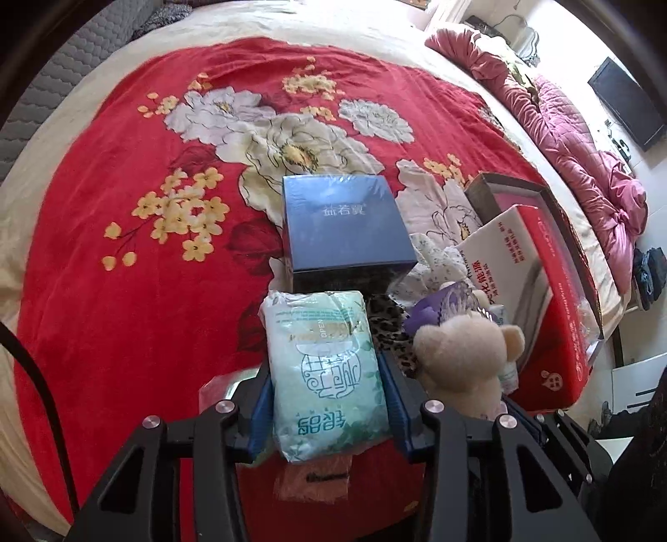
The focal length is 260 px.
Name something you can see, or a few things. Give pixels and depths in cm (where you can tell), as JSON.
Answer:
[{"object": "pale green tissue pack", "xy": [325, 371], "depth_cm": 9.6}, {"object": "pink quilt", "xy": [584, 138]}, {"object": "red floral blanket", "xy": [125, 250], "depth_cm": 15.5}, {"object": "leopard-print cloth", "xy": [388, 325], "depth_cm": 17.1}, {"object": "dark blue box", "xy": [342, 225], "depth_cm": 14.5}]

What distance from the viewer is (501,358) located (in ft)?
0.33

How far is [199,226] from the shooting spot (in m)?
0.18

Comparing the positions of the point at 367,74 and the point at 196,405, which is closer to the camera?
the point at 196,405

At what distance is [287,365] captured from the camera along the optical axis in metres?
0.10

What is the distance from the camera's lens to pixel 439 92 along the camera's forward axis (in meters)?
0.38

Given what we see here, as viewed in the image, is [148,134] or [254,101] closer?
[148,134]

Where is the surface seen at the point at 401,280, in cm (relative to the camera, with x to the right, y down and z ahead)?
(4.7, -0.7, 16.6)

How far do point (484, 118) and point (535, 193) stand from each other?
211 millimetres

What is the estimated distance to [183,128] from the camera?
0.708 ft

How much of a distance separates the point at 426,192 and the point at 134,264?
11.21 inches

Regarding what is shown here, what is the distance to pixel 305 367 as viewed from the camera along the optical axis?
9.6 centimetres

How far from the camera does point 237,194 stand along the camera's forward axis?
20.3 centimetres

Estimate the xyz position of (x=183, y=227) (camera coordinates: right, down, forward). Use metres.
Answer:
(-0.118, -0.051, 0.177)

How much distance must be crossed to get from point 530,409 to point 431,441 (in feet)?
0.61

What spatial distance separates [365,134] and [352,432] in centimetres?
30.9

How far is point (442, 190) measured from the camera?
0.26m

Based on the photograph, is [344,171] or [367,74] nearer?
[344,171]
